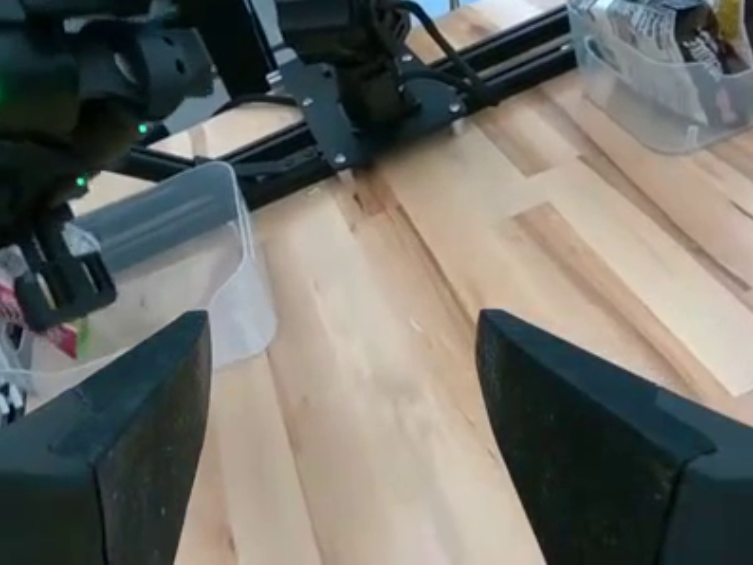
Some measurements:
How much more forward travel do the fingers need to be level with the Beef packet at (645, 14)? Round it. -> 31 cm
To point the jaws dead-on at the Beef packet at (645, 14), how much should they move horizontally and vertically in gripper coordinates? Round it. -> right: 21 cm / up: 5 cm
